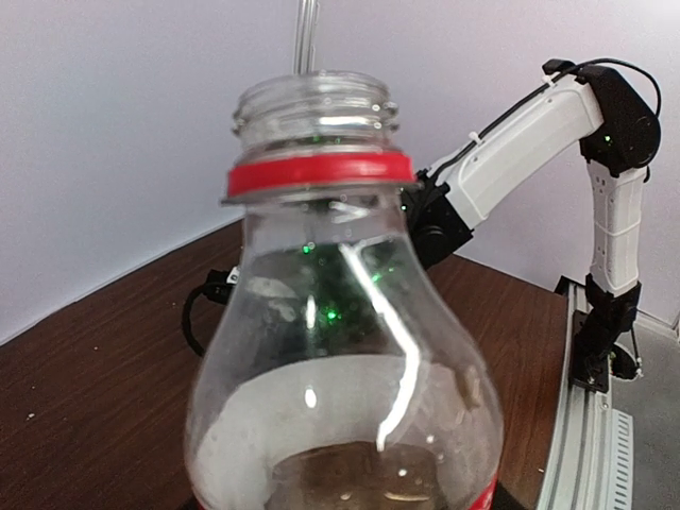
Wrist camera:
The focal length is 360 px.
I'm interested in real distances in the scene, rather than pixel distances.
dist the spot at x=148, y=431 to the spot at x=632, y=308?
~64.0 centimeters
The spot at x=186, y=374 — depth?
~40.2 centimeters
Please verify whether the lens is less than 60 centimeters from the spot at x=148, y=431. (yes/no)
yes
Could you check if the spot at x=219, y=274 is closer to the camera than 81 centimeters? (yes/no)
yes
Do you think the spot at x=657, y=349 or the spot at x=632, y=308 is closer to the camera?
the spot at x=632, y=308
